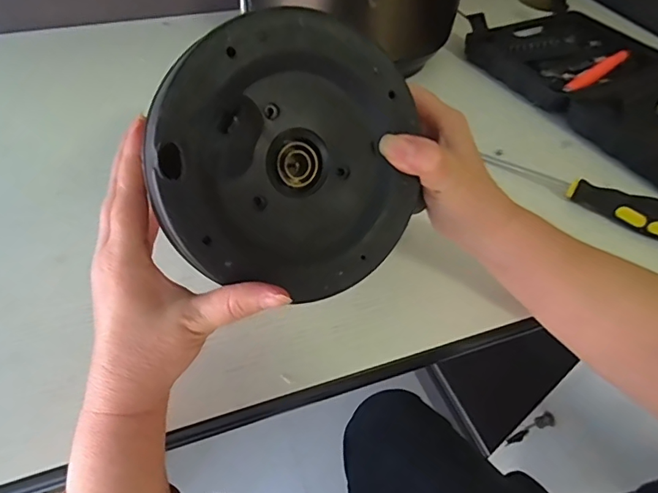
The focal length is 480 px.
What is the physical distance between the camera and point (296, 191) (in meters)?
0.265

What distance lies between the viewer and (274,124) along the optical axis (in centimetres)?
25.2

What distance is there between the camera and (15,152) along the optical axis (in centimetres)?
44.2

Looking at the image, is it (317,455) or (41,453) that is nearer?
(41,453)

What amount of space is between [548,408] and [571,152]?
420 millimetres

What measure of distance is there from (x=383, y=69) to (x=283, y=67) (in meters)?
0.057

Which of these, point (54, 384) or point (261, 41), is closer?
point (261, 41)

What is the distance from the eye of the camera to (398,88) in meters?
0.272

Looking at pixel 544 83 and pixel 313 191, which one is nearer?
pixel 313 191

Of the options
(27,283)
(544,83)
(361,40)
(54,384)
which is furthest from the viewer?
(544,83)

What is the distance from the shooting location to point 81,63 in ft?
1.902

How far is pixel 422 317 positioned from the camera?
37.6 cm

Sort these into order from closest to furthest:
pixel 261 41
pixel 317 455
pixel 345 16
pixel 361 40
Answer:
pixel 261 41
pixel 361 40
pixel 345 16
pixel 317 455

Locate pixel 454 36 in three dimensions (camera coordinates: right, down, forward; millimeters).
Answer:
(176, -298, 705)

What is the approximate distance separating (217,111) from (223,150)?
0.062 feet

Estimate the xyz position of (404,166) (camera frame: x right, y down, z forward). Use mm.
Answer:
(42, -45, 276)

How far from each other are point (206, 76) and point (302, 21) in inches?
2.25

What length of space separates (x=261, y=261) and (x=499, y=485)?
0.428 meters

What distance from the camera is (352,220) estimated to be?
27.7 centimetres

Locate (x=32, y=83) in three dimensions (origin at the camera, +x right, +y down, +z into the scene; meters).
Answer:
(-0.339, -0.186, 0.533)

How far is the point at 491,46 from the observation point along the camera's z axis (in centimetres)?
64.3

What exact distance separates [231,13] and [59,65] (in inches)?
9.57

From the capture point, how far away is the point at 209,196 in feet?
0.775
